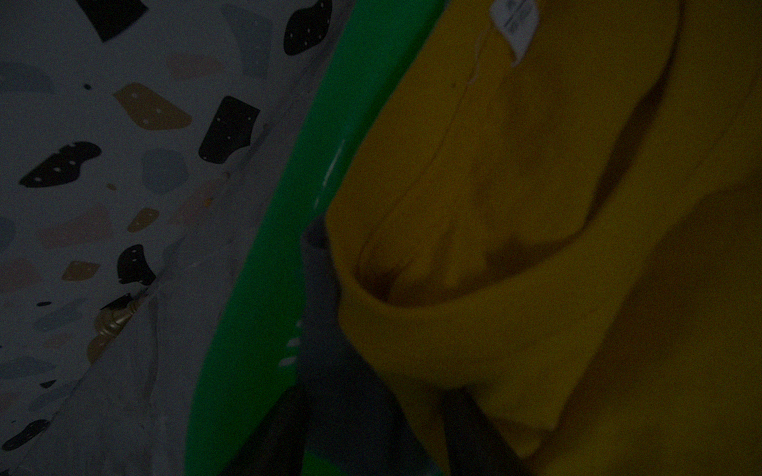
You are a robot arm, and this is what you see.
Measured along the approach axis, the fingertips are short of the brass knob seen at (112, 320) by 13.2 cm.
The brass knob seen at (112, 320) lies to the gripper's left.
